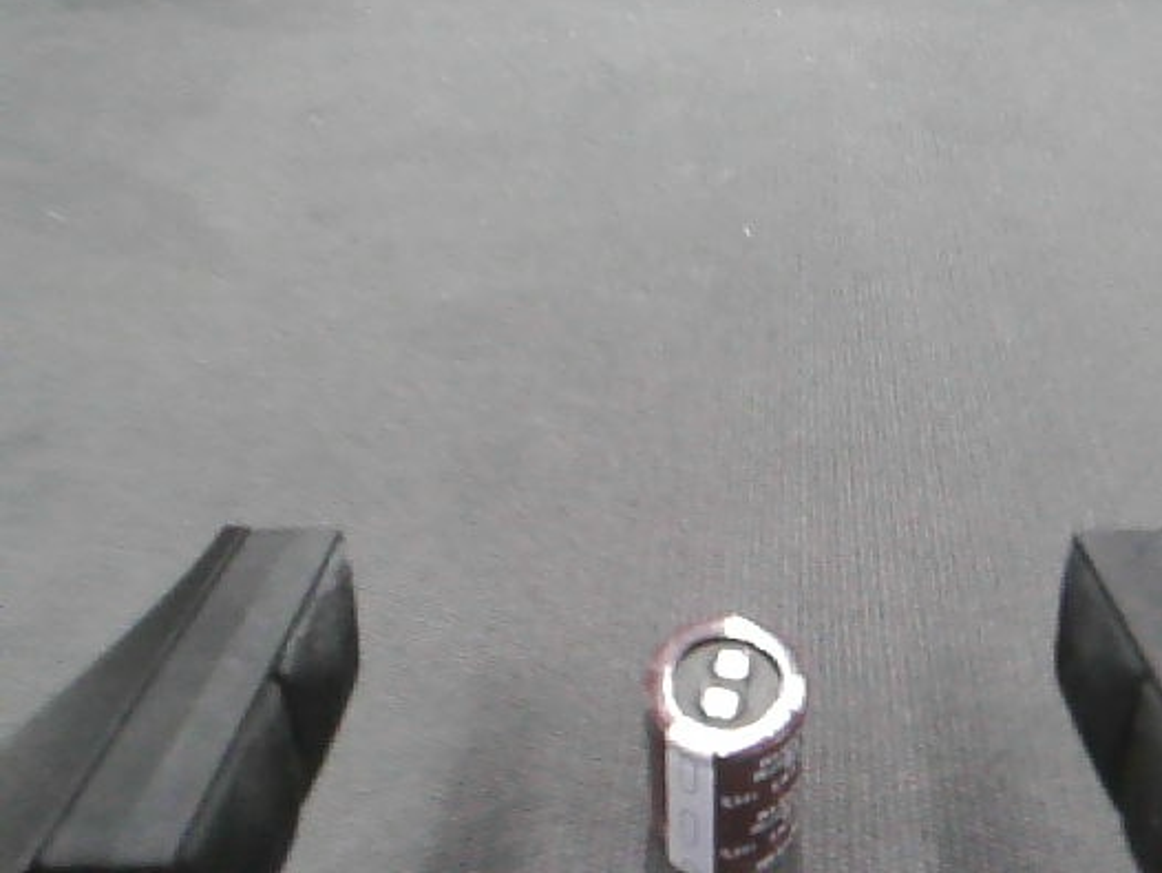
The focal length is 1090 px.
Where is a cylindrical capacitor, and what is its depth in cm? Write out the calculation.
Position in the image: (723, 679)
Opposite edges: (650, 743), (798, 743)
Size in the image = 798 - 650 = 148 px
Actual size: about 2.5 cm
Distance = focal length * actual size / size in the image = 1090 * 2.5 / 148 = 18.4 cm
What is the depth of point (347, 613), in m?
0.11
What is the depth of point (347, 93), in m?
0.51
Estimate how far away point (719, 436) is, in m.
0.32
